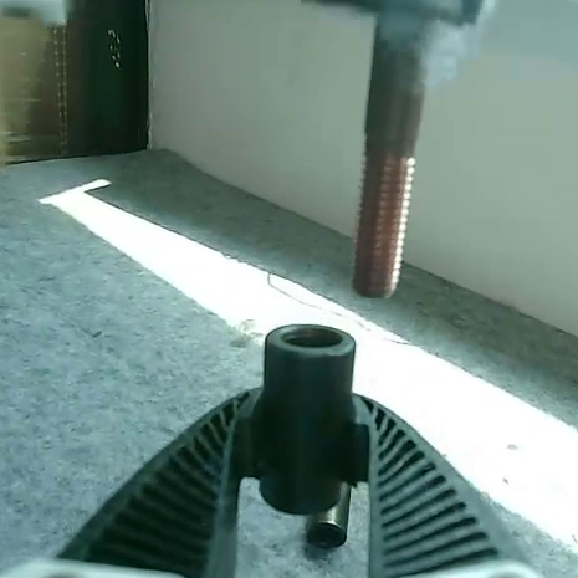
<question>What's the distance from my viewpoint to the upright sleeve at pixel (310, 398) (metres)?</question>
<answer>0.104 metres from the camera.</answer>
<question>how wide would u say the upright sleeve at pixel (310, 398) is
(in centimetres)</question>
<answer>Close to 2.0 centimetres.</answer>
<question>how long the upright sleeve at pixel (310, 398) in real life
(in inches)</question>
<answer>Roughly 1.5 inches at its longest.</answer>
